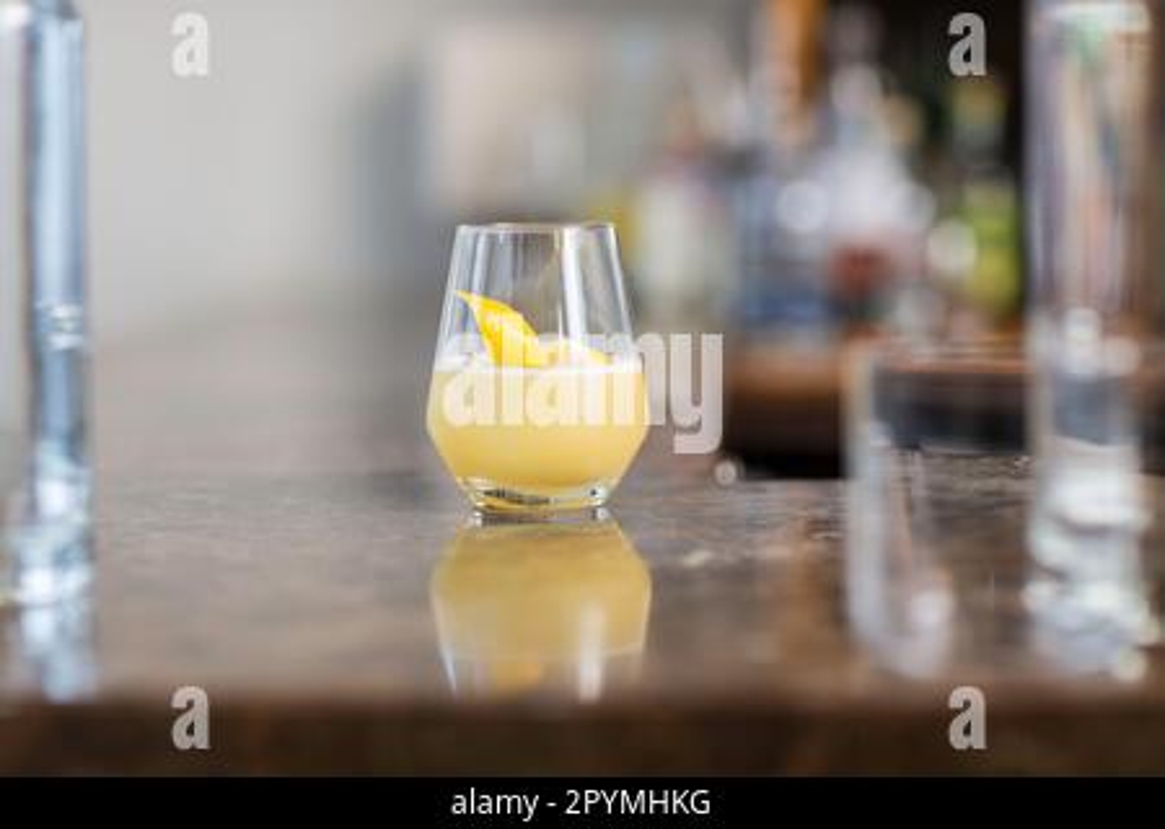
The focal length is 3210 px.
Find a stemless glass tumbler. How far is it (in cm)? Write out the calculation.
Position in the image: (537, 369)
Edges: (534, 226), (539, 511)
Size in the image = sqrt((539 - 534)^2 + (511 - 226)^2) = 285 px
Actual size ≈ 11.0 cm
Depth = focal length * actual size / size in the image = 3210 * 11.0 / 285 = 123.9 cm
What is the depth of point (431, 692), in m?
0.951
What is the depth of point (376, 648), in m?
0.997
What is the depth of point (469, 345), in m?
1.251
